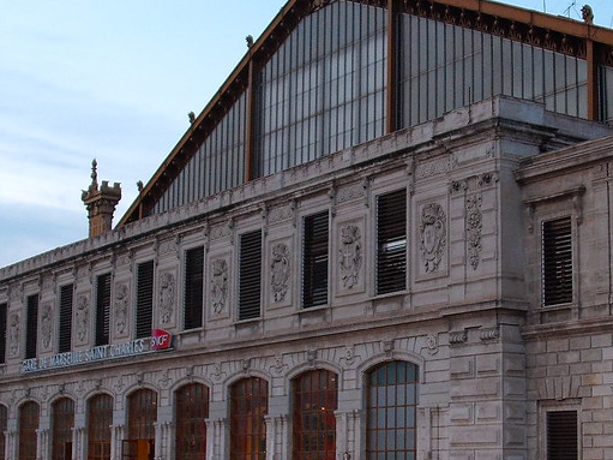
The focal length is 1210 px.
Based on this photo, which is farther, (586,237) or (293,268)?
(293,268)

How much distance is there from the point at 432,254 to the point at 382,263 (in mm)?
2757

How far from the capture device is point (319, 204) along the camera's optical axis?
42.1 metres

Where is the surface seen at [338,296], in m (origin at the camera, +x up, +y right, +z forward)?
(-2.21, 1.08, 40.41)

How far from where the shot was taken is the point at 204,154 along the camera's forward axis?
6238cm

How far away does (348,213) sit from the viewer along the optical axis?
40624mm

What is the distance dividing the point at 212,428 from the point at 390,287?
11.0m

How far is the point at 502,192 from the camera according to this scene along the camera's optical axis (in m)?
34.7

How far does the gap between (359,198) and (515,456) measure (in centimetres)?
1077

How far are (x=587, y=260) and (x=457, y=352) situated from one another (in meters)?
4.78

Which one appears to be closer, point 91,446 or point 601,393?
point 601,393

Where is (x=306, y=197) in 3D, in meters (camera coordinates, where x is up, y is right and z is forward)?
(1.14, 0.00, 42.66)

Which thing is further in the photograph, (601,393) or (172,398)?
(172,398)

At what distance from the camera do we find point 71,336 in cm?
5758

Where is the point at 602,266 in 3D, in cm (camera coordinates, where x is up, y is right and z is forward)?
(-97, 793, 3248)

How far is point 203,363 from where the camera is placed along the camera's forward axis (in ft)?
154

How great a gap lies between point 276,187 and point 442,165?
29.7 ft

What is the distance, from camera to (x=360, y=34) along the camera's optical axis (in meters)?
52.5

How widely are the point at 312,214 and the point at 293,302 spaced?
10.4ft

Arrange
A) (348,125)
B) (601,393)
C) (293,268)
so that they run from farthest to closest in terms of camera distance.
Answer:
(348,125) > (293,268) > (601,393)

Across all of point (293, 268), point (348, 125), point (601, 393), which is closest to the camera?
point (601, 393)

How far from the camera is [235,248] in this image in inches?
1824

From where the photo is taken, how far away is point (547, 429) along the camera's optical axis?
33.5 meters
